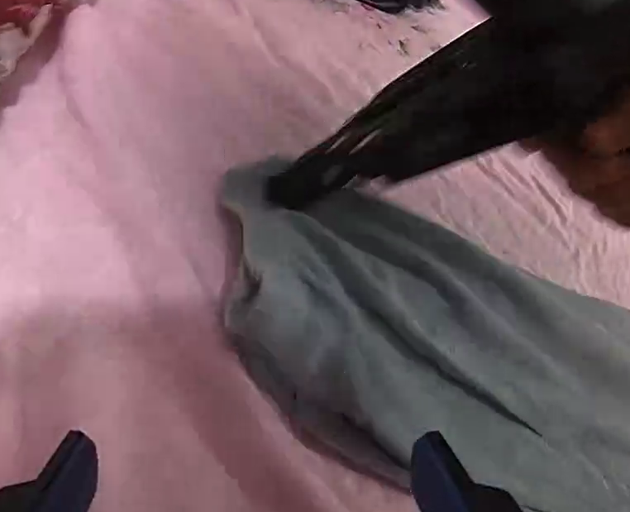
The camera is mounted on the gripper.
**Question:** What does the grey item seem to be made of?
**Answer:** It seems to be made of soft, woven or knitted fabric.

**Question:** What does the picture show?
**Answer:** A dark tool is touching the end of a piece of grey fabric that lies on a pink cloth, with two dark gripper tips at the bottom edge.

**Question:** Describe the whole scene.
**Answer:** A creased grey piece of fabric lies across a pink cloth surface, running off the right side of the view. A long dark object reaches in from the upper right and touches the fabric's end, with part of a hand visible at the right edge. Two dark gripper tips show at the bottom, and bits of other items are at the top edge.

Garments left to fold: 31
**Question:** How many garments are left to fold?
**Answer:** 31 garments

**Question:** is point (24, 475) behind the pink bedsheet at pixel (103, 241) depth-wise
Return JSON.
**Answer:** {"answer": false}

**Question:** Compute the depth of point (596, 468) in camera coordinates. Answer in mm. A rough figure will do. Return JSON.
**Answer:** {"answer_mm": 237}

